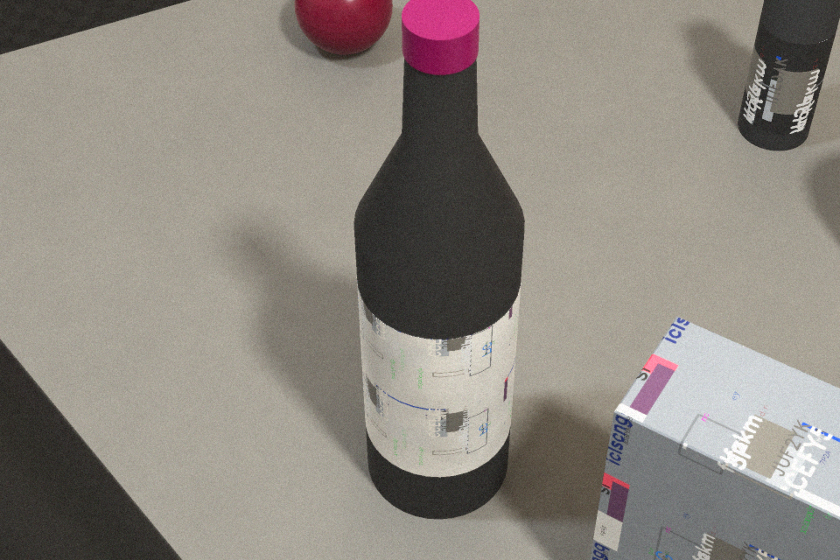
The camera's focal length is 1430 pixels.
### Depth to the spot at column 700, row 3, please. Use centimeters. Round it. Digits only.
103

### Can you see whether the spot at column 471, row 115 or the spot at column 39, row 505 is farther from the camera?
spot at column 471, row 115

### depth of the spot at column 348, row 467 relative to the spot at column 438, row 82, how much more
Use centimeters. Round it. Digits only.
22

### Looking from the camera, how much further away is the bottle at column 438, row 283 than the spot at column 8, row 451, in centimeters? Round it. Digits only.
25

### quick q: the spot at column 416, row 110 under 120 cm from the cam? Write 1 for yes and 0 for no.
1

